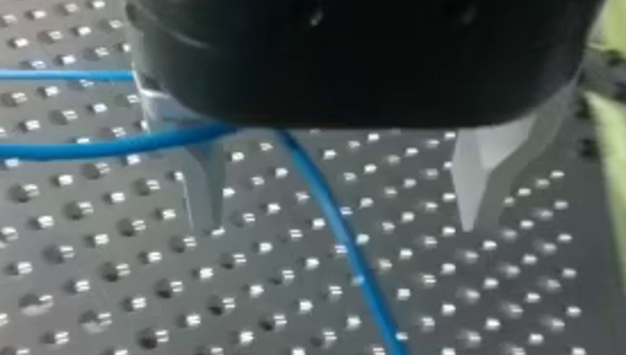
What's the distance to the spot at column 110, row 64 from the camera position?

about 11.8 in

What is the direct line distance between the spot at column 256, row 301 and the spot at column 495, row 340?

about 4.0 in

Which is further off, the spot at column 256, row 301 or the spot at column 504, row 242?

the spot at column 504, row 242

